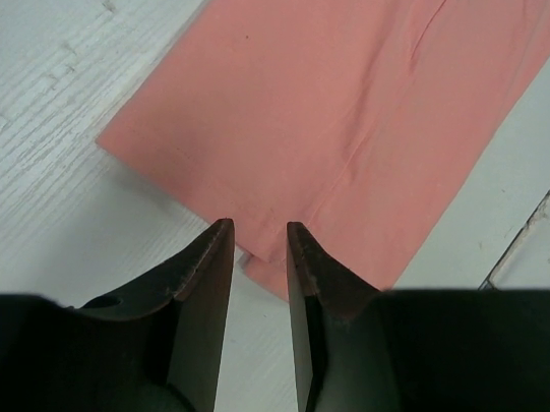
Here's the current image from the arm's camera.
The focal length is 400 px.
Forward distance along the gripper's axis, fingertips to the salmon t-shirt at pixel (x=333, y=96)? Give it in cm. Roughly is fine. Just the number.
12

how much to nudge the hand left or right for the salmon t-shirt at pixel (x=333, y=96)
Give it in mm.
right: 42

